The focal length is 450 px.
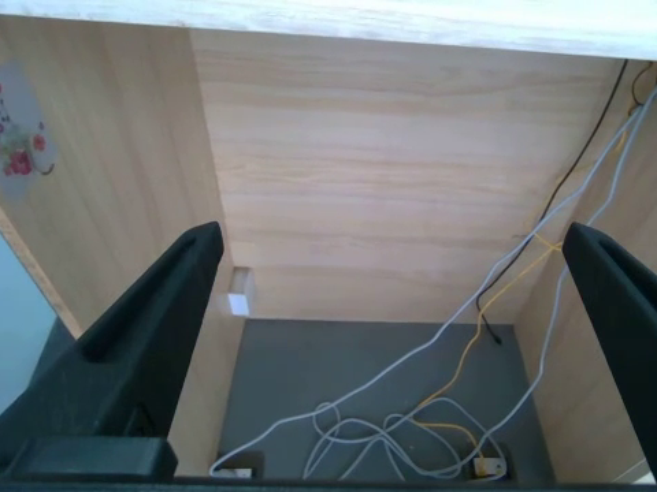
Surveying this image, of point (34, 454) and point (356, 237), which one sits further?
point (356, 237)

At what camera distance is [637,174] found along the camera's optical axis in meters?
0.697

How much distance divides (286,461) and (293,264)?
41.7cm

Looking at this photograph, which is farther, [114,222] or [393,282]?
[393,282]

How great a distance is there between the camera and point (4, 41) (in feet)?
1.102

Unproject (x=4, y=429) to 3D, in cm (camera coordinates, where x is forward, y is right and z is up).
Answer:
(7.4, -5.0, -2.9)

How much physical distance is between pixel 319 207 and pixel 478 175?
0.309 m

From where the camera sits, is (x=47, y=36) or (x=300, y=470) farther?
(x=300, y=470)

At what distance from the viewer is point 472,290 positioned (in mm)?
1059

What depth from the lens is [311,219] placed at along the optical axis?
2.990 feet

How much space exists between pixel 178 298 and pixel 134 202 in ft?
1.496

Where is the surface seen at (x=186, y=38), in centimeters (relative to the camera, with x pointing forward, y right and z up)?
(65.5, -19.8, 29.2)

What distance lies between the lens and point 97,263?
45.1 centimetres

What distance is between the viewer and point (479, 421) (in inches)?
38.98

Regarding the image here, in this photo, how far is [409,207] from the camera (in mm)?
882

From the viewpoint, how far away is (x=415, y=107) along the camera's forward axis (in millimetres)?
734

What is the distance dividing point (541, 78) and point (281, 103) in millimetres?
417

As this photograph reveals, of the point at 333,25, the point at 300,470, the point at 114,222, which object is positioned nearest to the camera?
the point at 333,25

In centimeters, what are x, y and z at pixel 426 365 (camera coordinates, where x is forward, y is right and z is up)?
(107.0, 24.0, -29.4)

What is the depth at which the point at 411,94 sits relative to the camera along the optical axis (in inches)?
28.31

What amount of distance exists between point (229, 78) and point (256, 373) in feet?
2.163

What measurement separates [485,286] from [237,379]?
62.0 cm

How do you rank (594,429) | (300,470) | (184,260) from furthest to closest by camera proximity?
(300,470) → (594,429) → (184,260)
